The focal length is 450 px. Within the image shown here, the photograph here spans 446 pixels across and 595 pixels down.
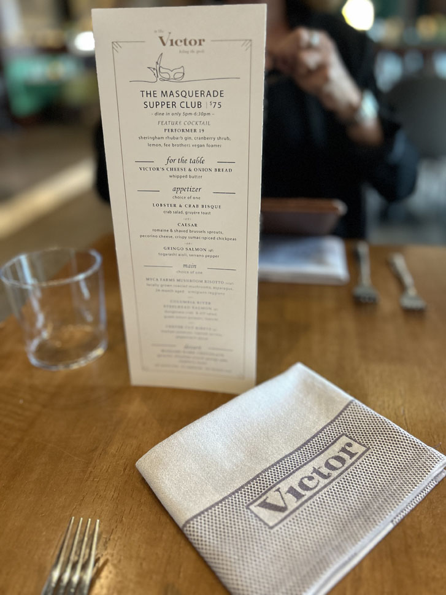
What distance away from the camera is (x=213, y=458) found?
36cm

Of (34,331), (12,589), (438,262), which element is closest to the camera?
(12,589)

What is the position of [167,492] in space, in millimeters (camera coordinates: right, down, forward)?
(-42, 146, 339)

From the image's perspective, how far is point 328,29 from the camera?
3.68ft

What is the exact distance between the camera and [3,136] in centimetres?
489

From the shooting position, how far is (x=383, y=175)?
1043 mm

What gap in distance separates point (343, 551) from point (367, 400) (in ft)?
0.60

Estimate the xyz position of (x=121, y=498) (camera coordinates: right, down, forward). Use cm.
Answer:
(-8, 16, 36)

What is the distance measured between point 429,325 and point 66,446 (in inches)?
17.9

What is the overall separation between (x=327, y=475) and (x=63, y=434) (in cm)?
24

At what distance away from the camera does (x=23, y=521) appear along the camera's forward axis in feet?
1.12

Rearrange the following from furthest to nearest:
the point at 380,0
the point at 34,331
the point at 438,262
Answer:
the point at 380,0, the point at 438,262, the point at 34,331

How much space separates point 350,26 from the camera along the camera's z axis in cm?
113

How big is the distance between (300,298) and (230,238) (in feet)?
0.88

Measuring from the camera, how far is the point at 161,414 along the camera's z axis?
0.44m

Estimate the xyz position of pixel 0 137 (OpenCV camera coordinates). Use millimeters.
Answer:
(-2402, -1727, 4863)

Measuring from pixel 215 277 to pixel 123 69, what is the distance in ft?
0.63

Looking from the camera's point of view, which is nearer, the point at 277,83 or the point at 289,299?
the point at 289,299

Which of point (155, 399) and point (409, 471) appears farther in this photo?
point (155, 399)

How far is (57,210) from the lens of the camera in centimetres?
288

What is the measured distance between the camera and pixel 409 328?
580mm

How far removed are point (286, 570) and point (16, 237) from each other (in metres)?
2.52

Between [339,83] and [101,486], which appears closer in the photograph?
[101,486]
